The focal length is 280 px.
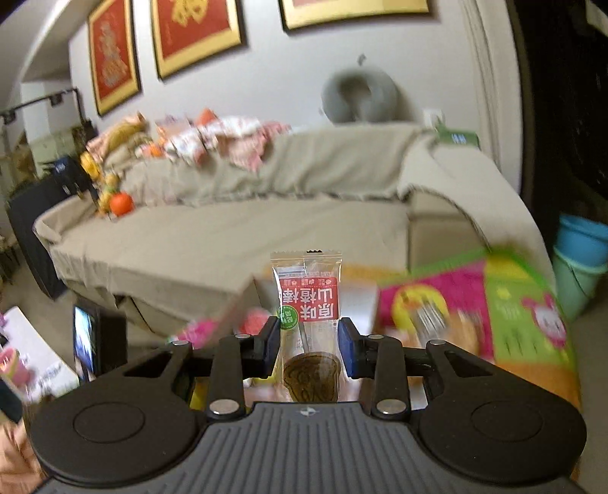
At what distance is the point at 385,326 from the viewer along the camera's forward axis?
39.9 centimetres

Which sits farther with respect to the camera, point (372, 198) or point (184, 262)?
point (372, 198)

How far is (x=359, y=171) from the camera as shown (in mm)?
1056

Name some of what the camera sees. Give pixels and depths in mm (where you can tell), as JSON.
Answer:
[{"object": "clear hawthorn-stick packet", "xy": [307, 300]}, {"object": "mat", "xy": [456, 304], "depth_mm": 411}]

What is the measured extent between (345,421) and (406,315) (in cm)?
39.0

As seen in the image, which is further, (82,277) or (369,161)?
(82,277)

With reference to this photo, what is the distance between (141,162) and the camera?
1.502m

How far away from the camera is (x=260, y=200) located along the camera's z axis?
1201mm

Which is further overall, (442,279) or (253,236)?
(253,236)

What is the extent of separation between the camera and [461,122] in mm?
1006

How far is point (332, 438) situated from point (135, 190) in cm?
197.2

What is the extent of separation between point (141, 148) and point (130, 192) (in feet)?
1.002

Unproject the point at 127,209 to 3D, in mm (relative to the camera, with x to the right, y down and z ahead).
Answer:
(-1091, -284, 1436)

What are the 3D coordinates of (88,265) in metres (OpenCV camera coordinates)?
(-1.086, 0.042, 1.090)

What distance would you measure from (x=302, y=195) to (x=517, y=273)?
90.7 centimetres

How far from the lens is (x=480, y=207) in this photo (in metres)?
0.425

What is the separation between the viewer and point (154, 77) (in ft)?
4.564

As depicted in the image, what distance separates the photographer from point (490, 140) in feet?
2.231
